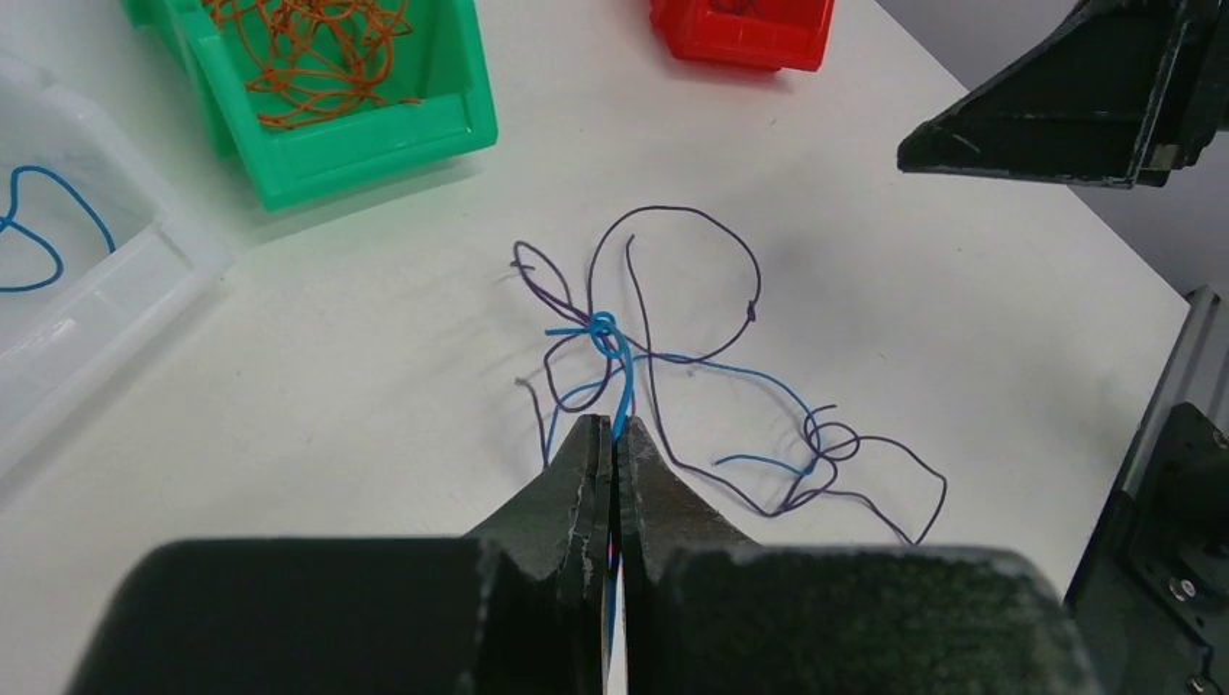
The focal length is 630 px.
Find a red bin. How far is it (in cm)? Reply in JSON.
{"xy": [765, 35], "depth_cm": 45.0}
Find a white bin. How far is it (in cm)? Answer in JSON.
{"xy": [78, 325], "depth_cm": 20.7}
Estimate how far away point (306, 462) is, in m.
0.250
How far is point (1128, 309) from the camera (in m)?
0.534
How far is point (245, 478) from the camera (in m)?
0.239
